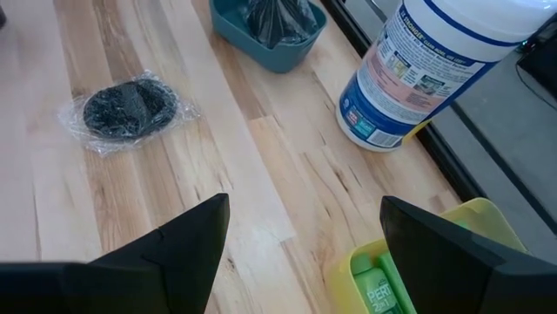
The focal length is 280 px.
Q: Is the yellow container near [479, 214] to the right of the tool center point of the end effector?
A: Yes.
Q: Between the teal container near [281, 58] and the green mini bottle near [374, 287], which object is the closer one to the gripper's fingertips?
A: The green mini bottle.
Q: As the frame is displayed, does the yellow container near [479, 214] sit down or up from the teal container near [281, 58]?
A: Down.
